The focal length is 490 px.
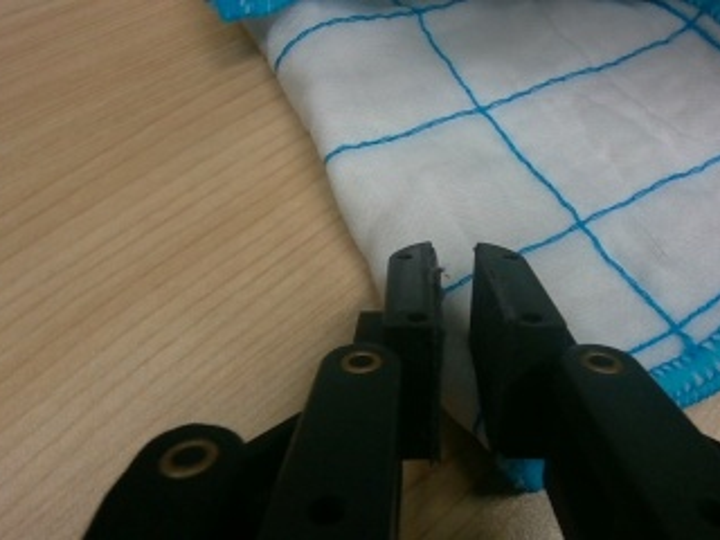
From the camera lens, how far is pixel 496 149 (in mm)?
143

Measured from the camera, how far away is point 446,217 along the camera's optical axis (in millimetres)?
120

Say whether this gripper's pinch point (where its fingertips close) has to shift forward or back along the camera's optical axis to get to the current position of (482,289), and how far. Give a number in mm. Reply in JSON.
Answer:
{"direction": "back", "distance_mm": 23}

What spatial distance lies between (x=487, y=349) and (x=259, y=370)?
5.6 centimetres

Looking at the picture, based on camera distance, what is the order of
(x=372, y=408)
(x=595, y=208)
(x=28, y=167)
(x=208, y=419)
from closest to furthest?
(x=372, y=408), (x=208, y=419), (x=595, y=208), (x=28, y=167)

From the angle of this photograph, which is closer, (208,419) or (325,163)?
(208,419)

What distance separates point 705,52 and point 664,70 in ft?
0.06

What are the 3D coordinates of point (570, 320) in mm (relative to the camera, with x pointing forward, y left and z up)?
(100, -45, -11)

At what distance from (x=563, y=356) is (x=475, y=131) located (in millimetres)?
96

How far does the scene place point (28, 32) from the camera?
0.624 ft

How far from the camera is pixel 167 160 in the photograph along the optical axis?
0.15 meters

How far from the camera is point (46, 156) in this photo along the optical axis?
0.511 feet

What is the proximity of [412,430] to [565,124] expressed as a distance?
114 millimetres

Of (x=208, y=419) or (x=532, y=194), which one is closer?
(x=208, y=419)

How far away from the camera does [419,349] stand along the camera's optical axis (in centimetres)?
7.5

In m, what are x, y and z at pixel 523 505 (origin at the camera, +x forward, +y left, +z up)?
(0.095, -0.033, -0.047)

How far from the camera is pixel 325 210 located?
0.450ft

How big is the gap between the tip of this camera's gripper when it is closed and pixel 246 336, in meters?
0.05

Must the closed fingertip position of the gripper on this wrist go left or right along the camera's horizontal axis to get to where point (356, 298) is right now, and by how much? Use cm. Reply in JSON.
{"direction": "left", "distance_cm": 2.1}

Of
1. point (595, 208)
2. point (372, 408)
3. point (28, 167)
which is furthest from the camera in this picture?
point (28, 167)

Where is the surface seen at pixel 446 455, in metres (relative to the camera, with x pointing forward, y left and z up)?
(0.101, -0.018, -0.039)

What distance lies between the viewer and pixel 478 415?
90mm

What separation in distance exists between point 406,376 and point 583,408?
0.03 m

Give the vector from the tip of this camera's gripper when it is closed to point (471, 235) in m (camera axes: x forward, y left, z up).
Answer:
(0.004, -0.006, 0.016)

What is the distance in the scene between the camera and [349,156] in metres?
0.14

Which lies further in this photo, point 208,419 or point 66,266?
point 66,266

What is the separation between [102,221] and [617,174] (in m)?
0.15
